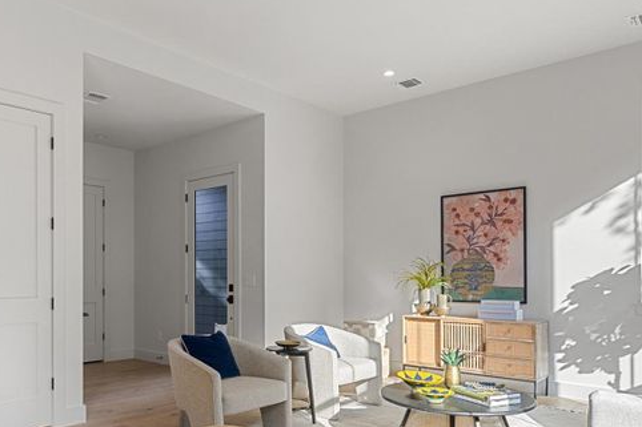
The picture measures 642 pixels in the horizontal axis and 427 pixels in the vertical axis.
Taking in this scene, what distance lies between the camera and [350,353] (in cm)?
503

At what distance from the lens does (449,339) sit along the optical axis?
5688mm

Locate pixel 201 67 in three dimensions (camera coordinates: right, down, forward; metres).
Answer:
(-1.18, -1.40, 5.40)

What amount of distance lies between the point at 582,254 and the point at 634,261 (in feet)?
1.37

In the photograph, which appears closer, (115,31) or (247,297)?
(115,31)

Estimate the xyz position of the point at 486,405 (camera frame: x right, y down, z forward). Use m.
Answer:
(0.97, 1.15, 3.25)

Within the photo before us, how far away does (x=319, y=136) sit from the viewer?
271 inches

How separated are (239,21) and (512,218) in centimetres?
333

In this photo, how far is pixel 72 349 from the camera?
403 cm

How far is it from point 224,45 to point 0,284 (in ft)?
9.31

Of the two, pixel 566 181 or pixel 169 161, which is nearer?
pixel 566 181

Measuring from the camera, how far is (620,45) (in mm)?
5499

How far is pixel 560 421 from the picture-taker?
14.6 ft

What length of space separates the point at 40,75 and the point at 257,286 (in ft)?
9.82

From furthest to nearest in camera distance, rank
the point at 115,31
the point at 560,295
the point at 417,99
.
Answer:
the point at 417,99 > the point at 560,295 > the point at 115,31

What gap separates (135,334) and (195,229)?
6.31 ft

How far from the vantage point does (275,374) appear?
3.85m

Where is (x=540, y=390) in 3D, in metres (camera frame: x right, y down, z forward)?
(2.10, 1.74, 5.39)

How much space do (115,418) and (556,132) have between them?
4.92m

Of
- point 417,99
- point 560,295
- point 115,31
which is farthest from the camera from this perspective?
point 417,99

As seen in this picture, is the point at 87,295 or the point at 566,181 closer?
the point at 566,181

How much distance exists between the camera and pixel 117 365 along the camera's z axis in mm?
6677

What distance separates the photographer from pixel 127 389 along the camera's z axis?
17.3 ft
